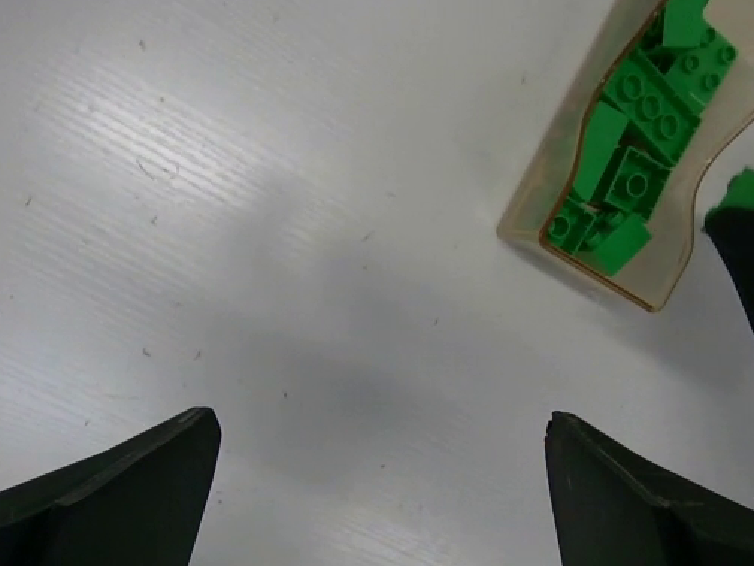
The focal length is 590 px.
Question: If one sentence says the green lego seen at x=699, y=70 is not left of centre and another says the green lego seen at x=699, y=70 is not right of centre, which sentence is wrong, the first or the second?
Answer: the second

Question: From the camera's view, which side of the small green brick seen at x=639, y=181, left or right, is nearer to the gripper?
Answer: left

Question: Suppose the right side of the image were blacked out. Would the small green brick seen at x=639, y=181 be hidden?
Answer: yes

